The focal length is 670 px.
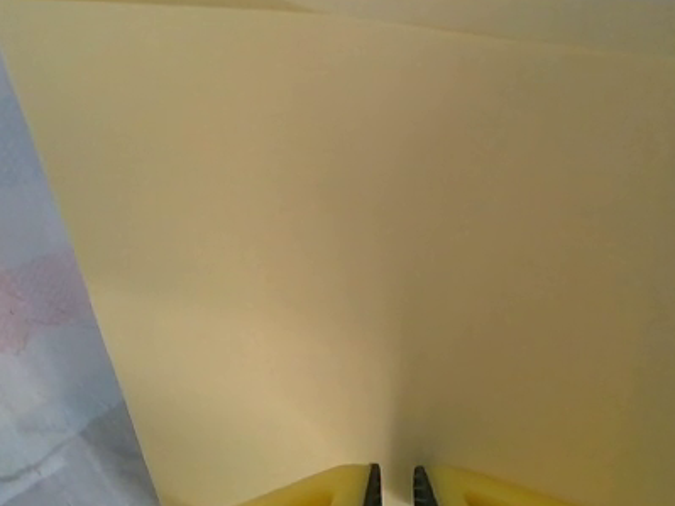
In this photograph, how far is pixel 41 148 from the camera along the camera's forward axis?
0.116 meters

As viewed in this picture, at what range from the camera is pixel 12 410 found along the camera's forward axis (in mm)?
245

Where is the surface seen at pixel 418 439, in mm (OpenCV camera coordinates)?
(11, 24, 87)

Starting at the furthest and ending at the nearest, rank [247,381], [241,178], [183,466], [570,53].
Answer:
[183,466]
[247,381]
[241,178]
[570,53]

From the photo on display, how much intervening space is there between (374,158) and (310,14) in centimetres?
1.6

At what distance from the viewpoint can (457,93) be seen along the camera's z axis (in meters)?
0.063

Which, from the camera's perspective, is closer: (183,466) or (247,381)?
(247,381)

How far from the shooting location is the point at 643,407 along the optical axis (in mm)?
63

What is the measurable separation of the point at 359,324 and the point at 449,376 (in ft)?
0.044

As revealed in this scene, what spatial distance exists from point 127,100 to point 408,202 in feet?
0.154

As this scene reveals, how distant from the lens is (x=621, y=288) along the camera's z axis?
6.0 cm

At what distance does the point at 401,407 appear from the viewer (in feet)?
0.283

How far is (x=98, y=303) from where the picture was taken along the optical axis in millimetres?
128

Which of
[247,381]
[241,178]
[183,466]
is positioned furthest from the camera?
[183,466]

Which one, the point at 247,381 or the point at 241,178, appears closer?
the point at 241,178

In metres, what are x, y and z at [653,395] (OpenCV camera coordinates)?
(0.031, 0.014, 0.062)

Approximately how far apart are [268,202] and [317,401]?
31mm

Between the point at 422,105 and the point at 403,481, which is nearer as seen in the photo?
the point at 422,105

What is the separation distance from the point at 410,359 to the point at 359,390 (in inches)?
0.48

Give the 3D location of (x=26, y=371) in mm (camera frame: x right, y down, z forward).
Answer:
(-96, 37, 213)

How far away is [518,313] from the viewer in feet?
0.223

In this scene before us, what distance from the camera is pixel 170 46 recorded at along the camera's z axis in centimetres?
8.5

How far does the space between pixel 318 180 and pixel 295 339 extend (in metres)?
0.027
